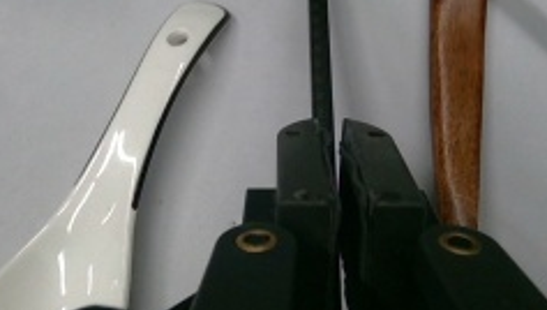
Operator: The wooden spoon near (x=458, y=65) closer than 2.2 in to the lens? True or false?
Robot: false
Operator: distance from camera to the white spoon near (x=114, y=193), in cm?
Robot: ~12.9 cm
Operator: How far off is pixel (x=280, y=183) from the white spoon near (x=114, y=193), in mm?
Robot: ~66 mm
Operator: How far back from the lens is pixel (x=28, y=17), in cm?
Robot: ~16.9 cm
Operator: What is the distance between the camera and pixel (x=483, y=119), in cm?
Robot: ~13.7 cm
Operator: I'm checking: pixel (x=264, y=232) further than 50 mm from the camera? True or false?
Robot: true
